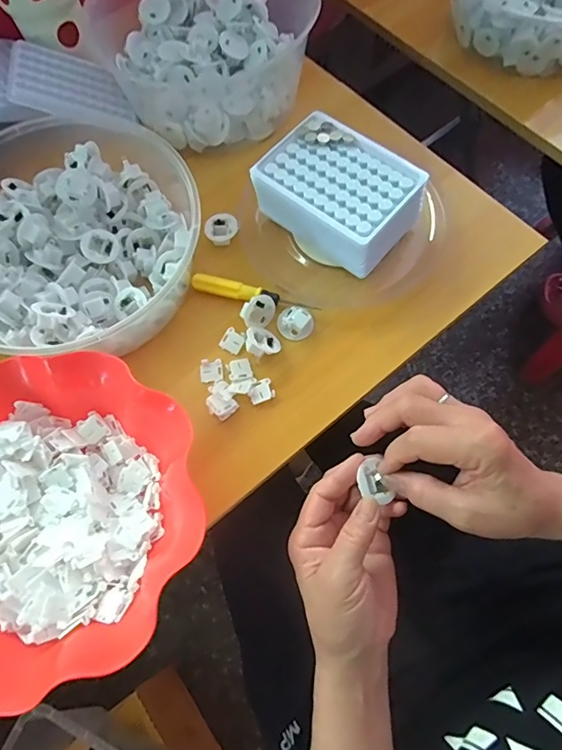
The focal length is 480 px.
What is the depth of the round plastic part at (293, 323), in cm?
42.4
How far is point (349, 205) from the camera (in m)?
0.411
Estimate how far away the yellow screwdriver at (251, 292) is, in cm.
43.8
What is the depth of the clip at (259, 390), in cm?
40.6
